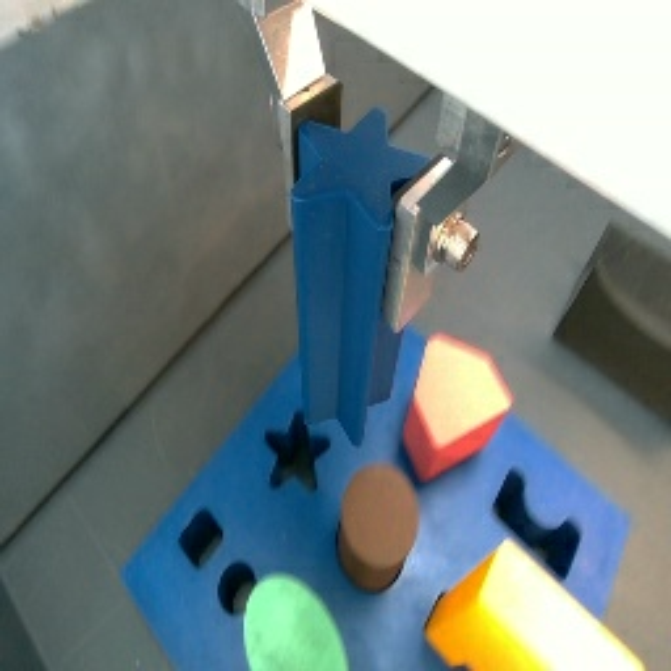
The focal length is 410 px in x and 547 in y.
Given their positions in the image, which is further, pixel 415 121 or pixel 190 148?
pixel 415 121

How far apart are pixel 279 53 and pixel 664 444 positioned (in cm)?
38.7

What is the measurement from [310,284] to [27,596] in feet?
0.95

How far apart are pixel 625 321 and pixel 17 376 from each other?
463 millimetres

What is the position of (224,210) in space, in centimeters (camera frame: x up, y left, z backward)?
(8.9, 9.6, -38.2)

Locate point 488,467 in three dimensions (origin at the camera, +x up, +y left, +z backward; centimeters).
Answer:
(-6.5, -10.8, -27.5)

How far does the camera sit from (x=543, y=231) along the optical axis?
44.2 cm

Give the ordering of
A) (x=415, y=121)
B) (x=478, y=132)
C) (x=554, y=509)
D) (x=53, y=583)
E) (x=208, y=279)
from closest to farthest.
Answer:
(x=478, y=132), (x=554, y=509), (x=53, y=583), (x=208, y=279), (x=415, y=121)

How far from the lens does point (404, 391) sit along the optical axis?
0.30 m

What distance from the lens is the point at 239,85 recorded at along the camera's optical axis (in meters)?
0.39

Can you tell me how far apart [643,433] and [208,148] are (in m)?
0.42

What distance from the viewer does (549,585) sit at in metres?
0.15

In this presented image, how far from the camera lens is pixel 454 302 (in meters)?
0.40

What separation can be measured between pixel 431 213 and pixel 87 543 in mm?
311

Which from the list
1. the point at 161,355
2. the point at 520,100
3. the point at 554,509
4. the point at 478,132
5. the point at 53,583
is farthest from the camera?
the point at 161,355

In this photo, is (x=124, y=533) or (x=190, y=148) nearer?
(x=124, y=533)

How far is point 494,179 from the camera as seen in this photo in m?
0.48

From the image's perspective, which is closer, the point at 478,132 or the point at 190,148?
the point at 478,132

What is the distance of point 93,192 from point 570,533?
15.40 inches

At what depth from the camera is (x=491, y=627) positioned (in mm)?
153

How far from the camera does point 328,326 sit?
15.2cm

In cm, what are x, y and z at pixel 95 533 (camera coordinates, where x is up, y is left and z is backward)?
(-10.8, 17.2, -30.1)

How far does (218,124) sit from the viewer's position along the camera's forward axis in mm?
375
